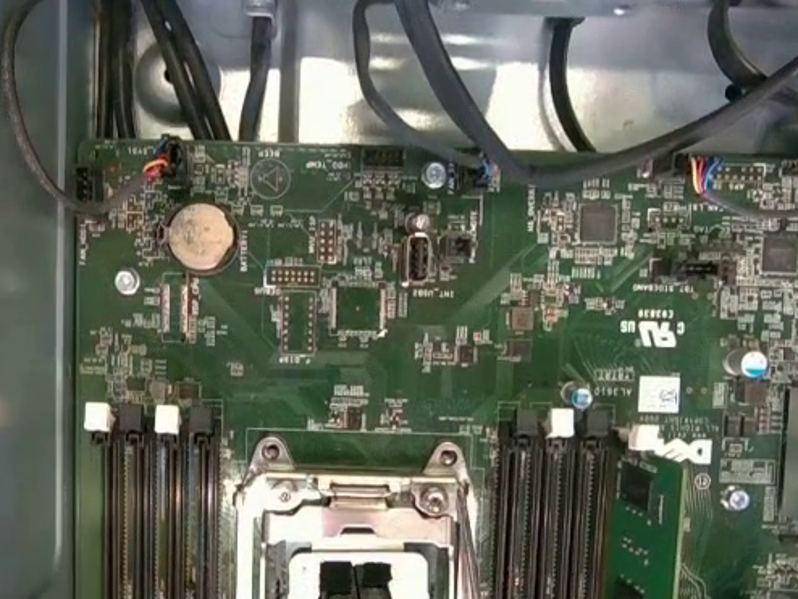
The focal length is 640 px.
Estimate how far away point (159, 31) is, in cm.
20.3
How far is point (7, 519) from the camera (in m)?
0.17
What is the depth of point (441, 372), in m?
0.20
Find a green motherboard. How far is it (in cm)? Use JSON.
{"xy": [369, 305], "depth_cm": 20.1}
